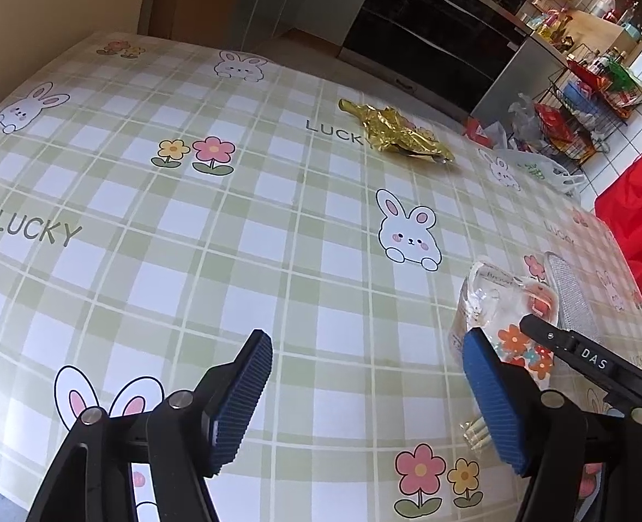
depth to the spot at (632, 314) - 45.4 centimetres
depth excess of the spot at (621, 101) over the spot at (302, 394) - 73.9 centimetres
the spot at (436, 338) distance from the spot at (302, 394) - 12.6 centimetres
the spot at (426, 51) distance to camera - 163.5 centimetres
